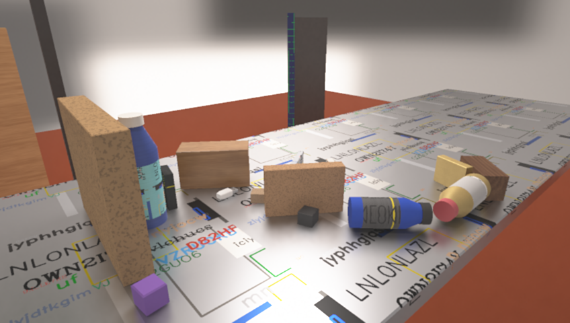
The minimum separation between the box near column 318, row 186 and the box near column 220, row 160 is 9 cm.
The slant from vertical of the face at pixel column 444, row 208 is 0°.
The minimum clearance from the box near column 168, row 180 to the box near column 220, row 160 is 3 cm.
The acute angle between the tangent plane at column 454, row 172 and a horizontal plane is 90°.
